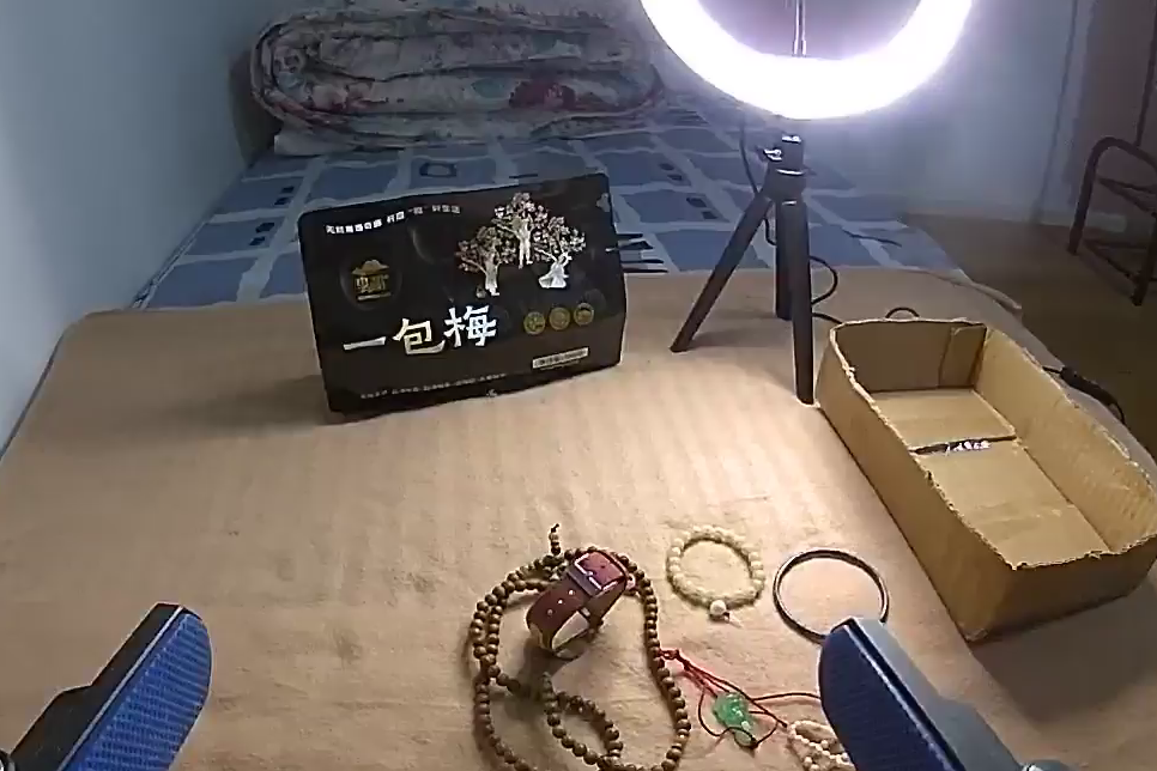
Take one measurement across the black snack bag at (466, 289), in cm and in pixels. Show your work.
True size: about 23.5 cm
Endpoints: (312, 316), (621, 264)
Size in the image = sqrt((621 - 312)^2 + (316 - 264)^2) = 313 px
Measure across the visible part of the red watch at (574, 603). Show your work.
True size: about 5.6 cm
Endpoints: (536, 642), (618, 560)
Size in the image = sqrt((618 - 536)^2 + (642 - 560)^2) = 116 px
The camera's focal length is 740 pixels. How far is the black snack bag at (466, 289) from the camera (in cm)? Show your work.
Depth = focal length * true size / size in the image = 740 * 23.5 / 313 = 55.6 cm
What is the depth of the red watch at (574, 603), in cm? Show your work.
Depth = focal length * true size / size in the image = 740 * 5.6 / 116 = 35.7 cm
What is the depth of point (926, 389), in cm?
54.1
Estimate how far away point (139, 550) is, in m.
0.428
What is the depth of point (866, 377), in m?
0.534
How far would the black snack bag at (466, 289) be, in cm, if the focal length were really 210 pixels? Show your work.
Depth = focal length * true size / size in the image = 210 * 23.5 / 313 = 15.8 cm
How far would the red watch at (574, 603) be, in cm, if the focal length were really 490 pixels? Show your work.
Depth = focal length * true size / size in the image = 490 * 5.6 / 116 = 23.7 cm
